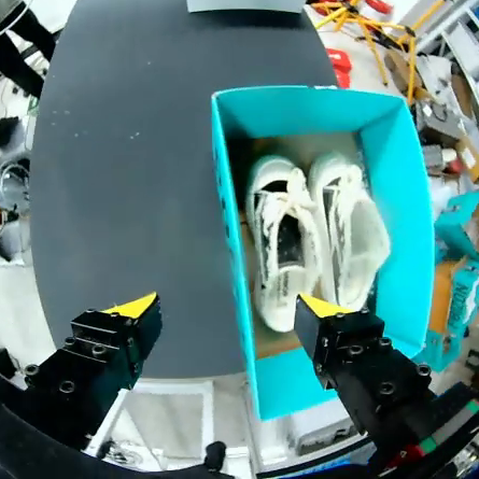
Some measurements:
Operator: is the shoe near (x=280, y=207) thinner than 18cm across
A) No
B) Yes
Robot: B
